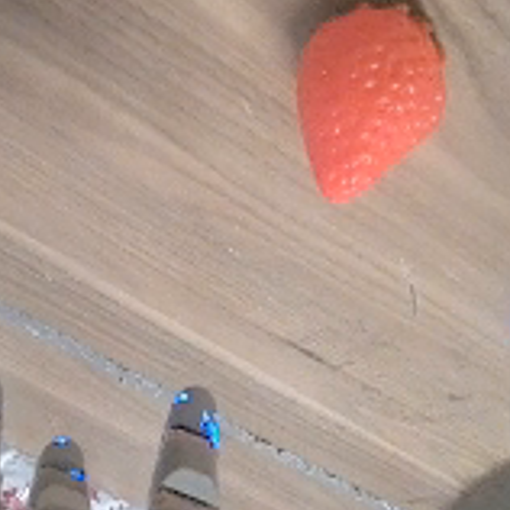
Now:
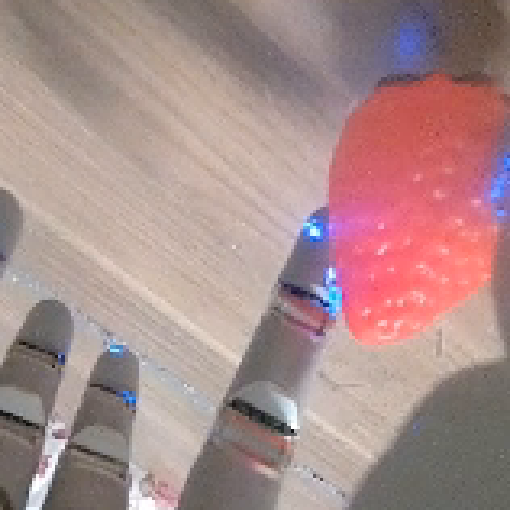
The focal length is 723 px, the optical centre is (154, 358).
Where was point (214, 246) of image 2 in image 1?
[214, 254]
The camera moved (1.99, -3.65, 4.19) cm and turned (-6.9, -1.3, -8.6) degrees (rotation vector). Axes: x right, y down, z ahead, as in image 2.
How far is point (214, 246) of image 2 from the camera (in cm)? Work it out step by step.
Same point in image 1: (214, 254)
Lens distortion: small, but non-square pixels can throw off triangulation
Depth ≈ 26.5 cm
